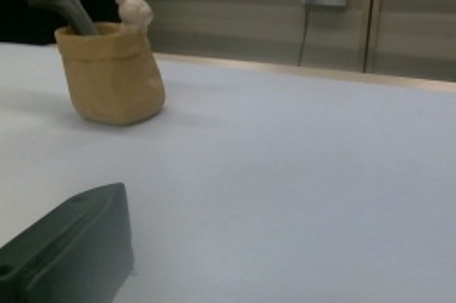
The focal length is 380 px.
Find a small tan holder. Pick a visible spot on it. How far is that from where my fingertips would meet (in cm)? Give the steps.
Where the fingertips would meet: at (310, 191), depth ~ 11.2 cm
Small tan holder: at (114, 77), depth ~ 31.9 cm
Ahead = object depth - fingertip depth = 31.9 - 11.2 = 20.7 cm
Right of the fingertips ~ -14.8 cm
Down from the fingertips ~ -8.3 cm
Total distance = sqrt(ahead**2 + right**2 + down**2) = sqrt(20.7**2 + (-14.8)**2 + (-8.3)**2) = 26.8 cm
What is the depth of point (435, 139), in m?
0.312
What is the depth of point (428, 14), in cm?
131.3
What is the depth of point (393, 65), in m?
1.446
